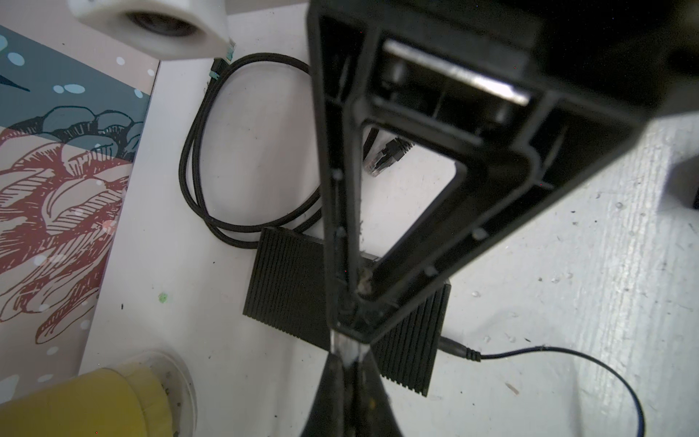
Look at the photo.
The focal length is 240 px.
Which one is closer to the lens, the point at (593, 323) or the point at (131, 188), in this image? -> the point at (593, 323)
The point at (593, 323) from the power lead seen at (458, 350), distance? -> 3.3 in
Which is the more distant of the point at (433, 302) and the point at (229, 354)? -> the point at (229, 354)
